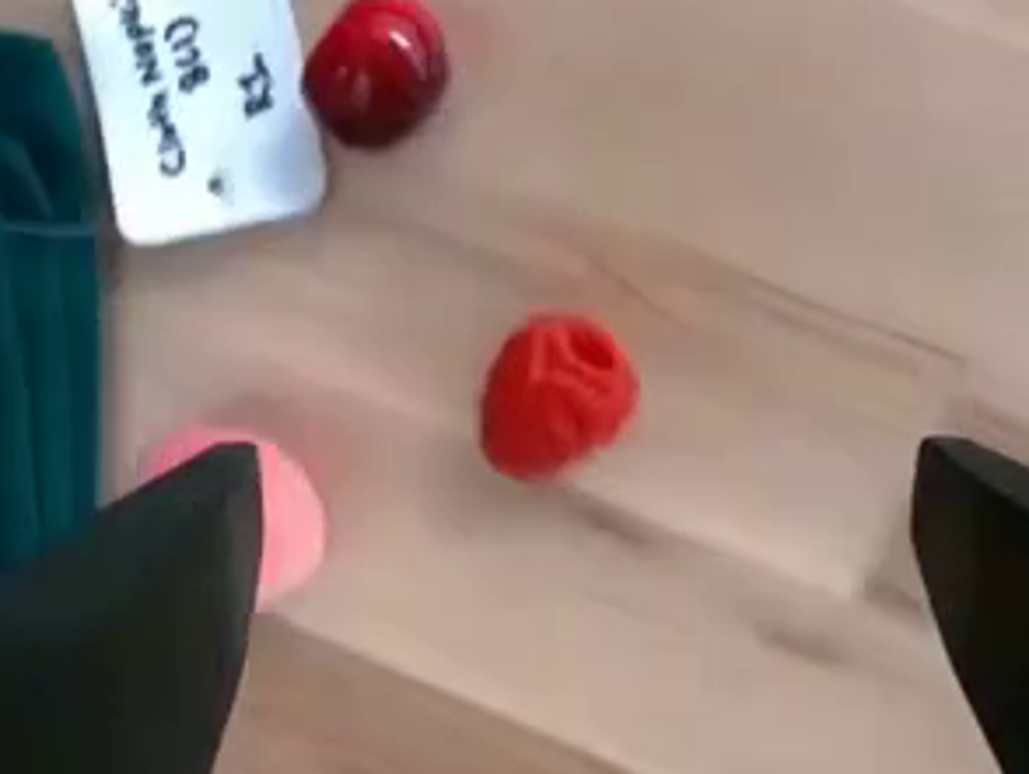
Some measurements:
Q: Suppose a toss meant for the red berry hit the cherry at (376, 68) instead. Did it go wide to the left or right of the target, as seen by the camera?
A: Left
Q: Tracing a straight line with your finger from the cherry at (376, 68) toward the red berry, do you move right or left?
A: Right
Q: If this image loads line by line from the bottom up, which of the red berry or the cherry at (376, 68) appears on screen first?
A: The red berry
